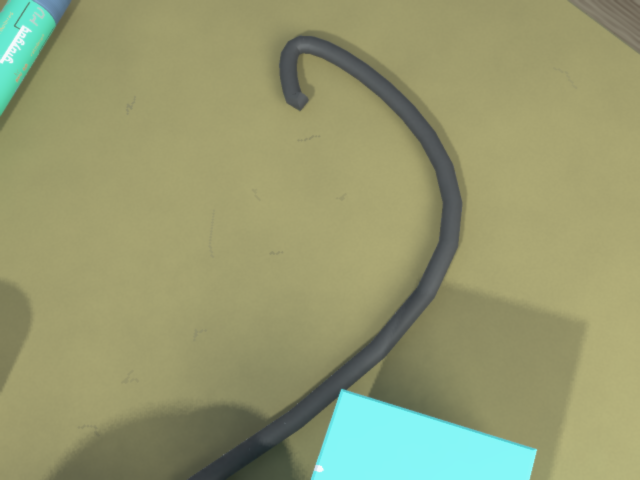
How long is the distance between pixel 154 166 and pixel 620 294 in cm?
15.4

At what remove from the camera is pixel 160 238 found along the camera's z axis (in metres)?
0.300

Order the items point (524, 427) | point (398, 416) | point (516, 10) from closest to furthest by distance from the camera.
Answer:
point (398, 416)
point (524, 427)
point (516, 10)

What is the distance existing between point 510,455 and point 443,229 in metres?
0.087

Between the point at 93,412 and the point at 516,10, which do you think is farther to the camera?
the point at 516,10

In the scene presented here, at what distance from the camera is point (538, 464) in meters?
0.259

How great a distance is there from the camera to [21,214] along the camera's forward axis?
1.013ft

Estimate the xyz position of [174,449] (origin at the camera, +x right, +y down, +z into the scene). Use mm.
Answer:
(-42, 61, 271)

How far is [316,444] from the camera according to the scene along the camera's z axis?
0.878 ft

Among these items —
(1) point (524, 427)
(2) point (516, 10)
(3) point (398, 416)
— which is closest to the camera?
(3) point (398, 416)

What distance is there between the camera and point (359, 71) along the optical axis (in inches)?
12.32

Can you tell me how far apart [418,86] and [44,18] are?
0.435 ft

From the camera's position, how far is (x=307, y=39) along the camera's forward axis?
1.049 ft

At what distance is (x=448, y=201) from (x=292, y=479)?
9.6cm

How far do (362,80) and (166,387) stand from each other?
0.120 metres

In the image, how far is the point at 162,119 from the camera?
1.047 feet

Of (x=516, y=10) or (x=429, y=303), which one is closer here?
(x=429, y=303)

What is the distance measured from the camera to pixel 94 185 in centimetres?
31.1

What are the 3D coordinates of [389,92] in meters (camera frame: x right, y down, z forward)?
(0.023, -0.049, 0.308)

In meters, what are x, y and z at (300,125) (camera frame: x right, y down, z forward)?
(-0.007, -0.038, 0.313)

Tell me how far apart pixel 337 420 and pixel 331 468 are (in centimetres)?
1.2

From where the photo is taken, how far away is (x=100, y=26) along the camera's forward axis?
338 millimetres
